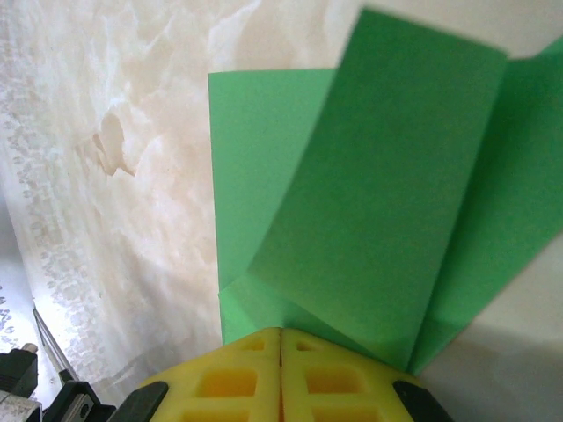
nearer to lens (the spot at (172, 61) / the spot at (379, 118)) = spot at (379, 118)
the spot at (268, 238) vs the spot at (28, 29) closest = spot at (268, 238)
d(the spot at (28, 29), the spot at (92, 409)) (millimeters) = 222
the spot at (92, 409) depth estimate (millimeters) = 178
